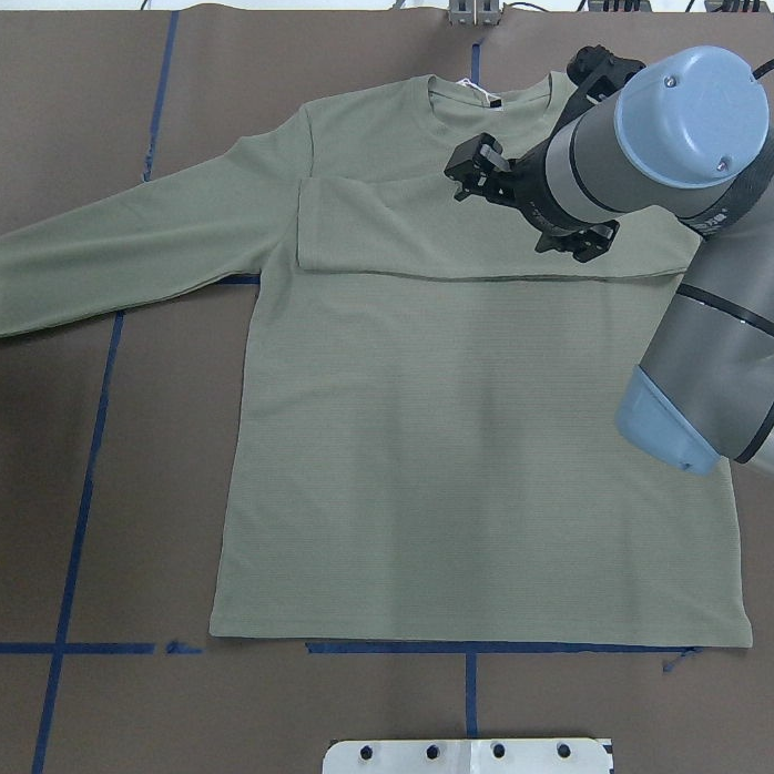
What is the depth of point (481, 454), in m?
0.818
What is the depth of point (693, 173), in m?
0.440
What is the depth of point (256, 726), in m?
0.730
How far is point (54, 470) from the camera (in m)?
0.819
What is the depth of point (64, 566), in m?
0.783
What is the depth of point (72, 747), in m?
0.718
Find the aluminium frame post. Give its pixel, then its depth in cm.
(474, 0), 99.2 cm
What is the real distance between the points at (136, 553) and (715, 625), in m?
0.584
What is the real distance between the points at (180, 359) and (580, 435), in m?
0.449
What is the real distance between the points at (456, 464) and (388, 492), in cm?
7.7
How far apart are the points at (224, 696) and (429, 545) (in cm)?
23.8
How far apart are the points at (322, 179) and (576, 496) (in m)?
0.482
